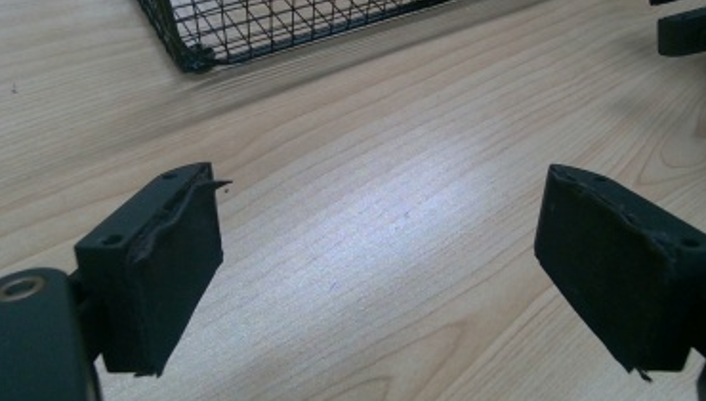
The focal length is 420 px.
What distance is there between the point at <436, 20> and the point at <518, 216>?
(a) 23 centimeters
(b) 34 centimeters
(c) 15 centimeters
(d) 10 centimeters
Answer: c
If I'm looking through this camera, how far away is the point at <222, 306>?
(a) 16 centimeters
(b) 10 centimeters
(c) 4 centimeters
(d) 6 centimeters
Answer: a
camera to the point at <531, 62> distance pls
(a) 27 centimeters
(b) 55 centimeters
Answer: a
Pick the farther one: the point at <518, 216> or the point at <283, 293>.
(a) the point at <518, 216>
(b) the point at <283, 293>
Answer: a
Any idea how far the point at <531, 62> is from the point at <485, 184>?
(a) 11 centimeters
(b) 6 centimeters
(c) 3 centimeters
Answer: a
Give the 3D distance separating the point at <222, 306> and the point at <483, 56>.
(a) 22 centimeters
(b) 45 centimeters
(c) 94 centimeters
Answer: a
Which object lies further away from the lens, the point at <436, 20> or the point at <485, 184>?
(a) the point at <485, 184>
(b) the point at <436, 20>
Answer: b
